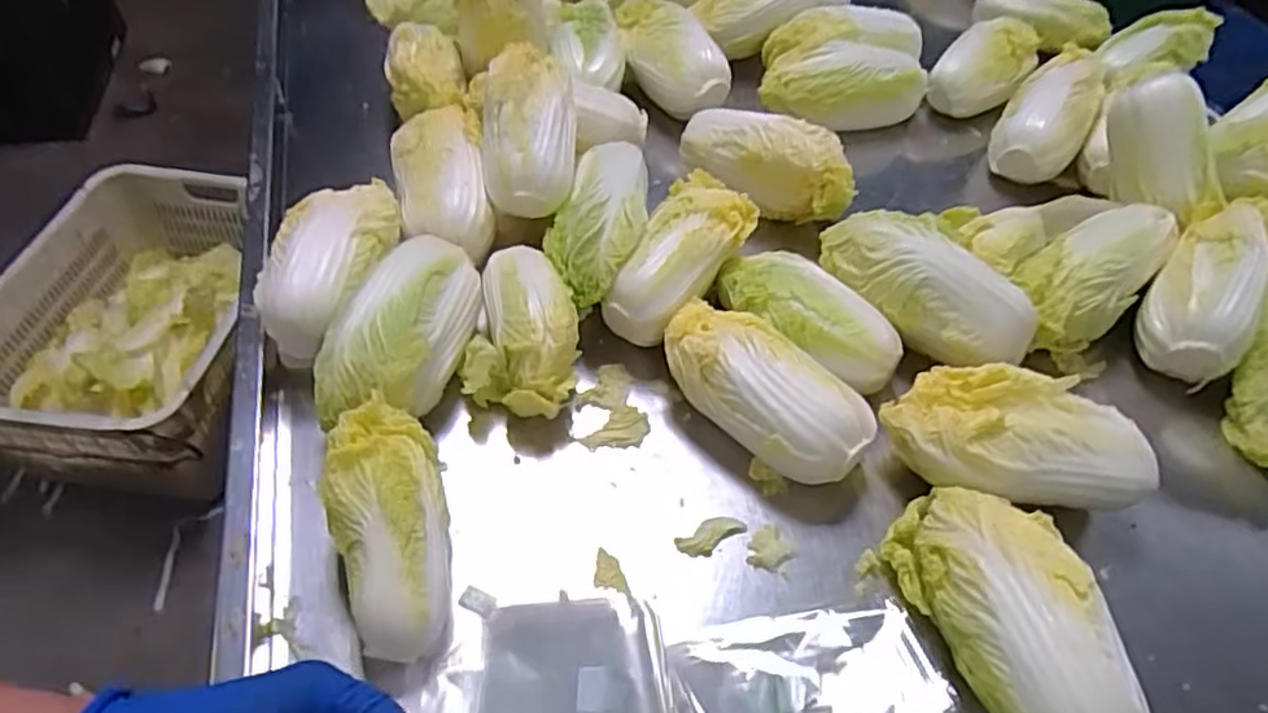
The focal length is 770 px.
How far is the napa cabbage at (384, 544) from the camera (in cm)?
51.1
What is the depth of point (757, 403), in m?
0.586
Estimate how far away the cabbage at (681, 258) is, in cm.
69.7
